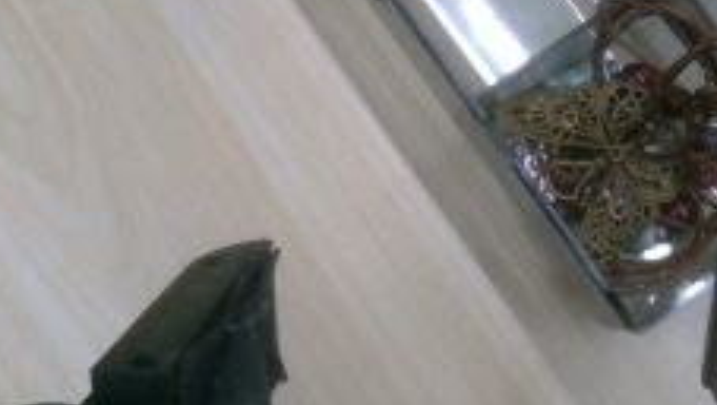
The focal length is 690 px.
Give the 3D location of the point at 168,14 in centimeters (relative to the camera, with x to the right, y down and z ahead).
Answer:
(-5.3, -5.3, 20.4)

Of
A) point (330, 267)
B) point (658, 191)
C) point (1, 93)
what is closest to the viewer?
point (658, 191)

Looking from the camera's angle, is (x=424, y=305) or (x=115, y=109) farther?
(x=115, y=109)

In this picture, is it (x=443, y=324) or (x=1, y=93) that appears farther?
(x=1, y=93)

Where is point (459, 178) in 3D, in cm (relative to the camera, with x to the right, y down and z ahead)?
(2.7, -0.6, 18.2)

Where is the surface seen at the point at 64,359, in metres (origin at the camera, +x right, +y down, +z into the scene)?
(-0.078, 0.042, 0.191)

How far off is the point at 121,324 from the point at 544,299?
113 mm

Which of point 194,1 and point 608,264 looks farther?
point 194,1

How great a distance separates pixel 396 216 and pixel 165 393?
12.0 cm

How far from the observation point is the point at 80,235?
197mm

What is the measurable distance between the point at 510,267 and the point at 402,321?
0.031 meters

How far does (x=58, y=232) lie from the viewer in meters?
0.198

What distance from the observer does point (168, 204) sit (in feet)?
0.637

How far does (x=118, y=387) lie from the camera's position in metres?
0.068

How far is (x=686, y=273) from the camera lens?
158 millimetres

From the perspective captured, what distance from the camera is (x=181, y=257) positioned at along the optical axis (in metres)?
0.191

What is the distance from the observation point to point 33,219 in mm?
200

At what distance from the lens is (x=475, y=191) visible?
18.1 cm

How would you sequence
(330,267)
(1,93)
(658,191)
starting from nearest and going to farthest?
(658,191) < (330,267) < (1,93)

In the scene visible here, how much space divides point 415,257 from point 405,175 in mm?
22

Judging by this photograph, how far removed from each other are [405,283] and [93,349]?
8.6 centimetres

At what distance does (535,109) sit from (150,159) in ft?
0.347

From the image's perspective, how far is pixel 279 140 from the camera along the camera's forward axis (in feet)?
0.630
